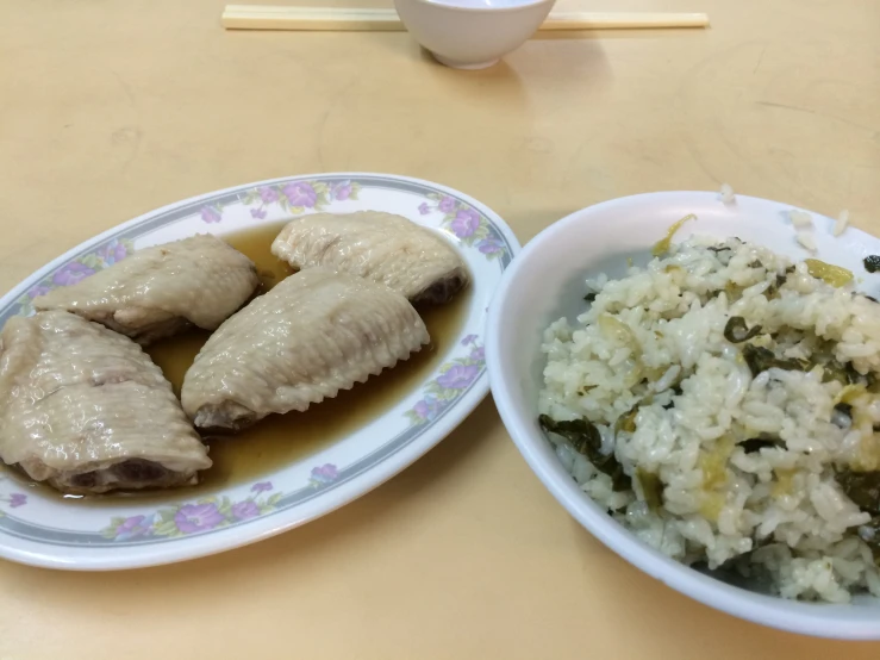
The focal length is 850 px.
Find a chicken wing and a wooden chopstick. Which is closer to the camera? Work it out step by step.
Chicken wing: at (298, 348), depth ≈ 27.7 cm
Wooden chopstick: at (392, 19), depth ≈ 45.6 cm
Compare the depths: 27.7 < 45.6
Closer: chicken wing
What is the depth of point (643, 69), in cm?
43.4
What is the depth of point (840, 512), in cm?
19.3
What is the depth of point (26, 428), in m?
0.25
